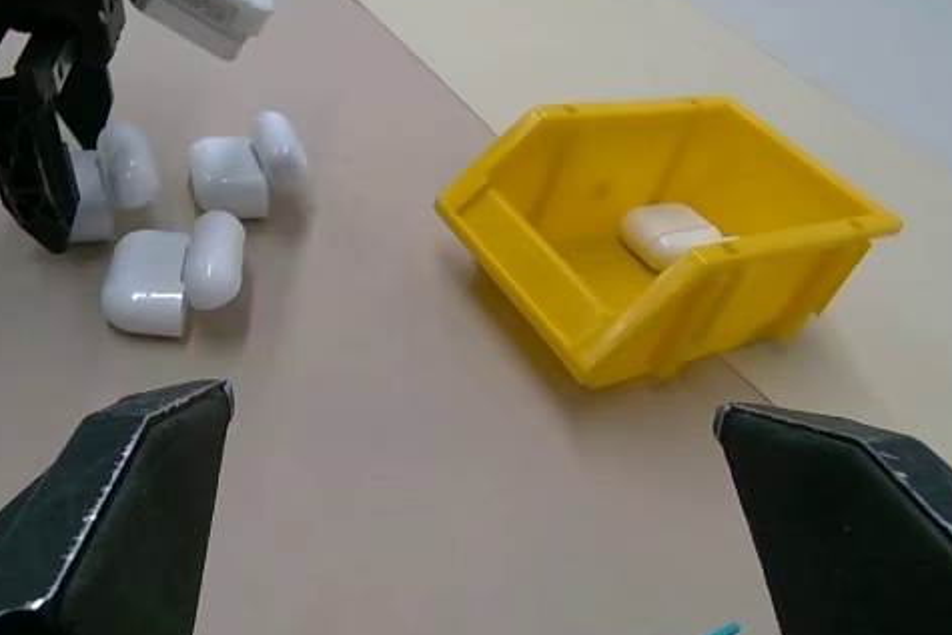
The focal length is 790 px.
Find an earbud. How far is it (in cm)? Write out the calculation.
Position in the image: (237, 171)
Edges: (195, 194), (302, 148)
Apparent span = sqrt((302 - 195)^2 + (194 - 148)^2) = 116 px
Physical span ≈ 5.1 cm
Depth = focal length * physical span / apparent span = 790 * 5.1 / 116 = 34.7 cm
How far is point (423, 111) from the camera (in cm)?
46.9
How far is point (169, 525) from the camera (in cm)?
7.7
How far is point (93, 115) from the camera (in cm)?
31.7
